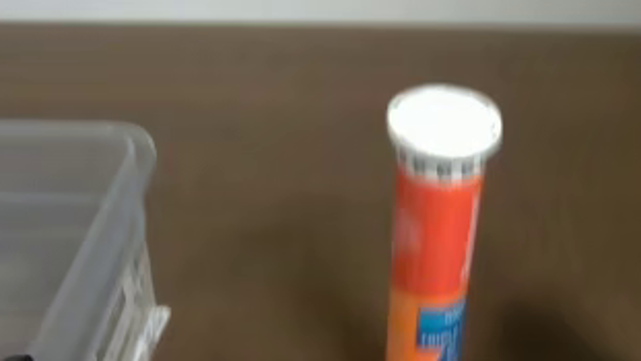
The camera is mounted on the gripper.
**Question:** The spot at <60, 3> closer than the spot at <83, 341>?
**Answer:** no

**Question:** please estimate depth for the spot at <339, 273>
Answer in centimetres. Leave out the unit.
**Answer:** 33.9

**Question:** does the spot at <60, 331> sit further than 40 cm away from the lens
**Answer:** no

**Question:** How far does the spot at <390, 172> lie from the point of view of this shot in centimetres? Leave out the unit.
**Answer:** 41.2

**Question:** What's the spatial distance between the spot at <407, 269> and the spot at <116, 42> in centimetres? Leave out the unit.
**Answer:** 43.4

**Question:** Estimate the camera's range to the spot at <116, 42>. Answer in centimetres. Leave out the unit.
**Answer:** 57.5

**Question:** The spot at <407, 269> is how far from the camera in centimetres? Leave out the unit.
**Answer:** 22.0

